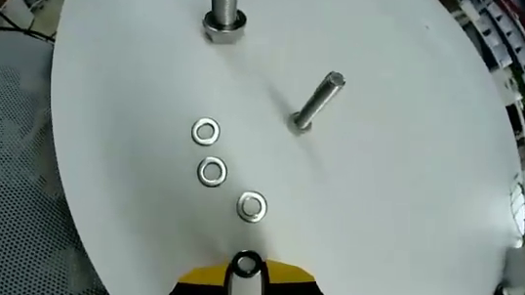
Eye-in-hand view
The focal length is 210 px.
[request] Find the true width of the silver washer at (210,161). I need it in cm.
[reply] Probably around 1.9 cm.
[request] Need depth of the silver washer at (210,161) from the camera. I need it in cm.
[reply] It's 13.3 cm away.
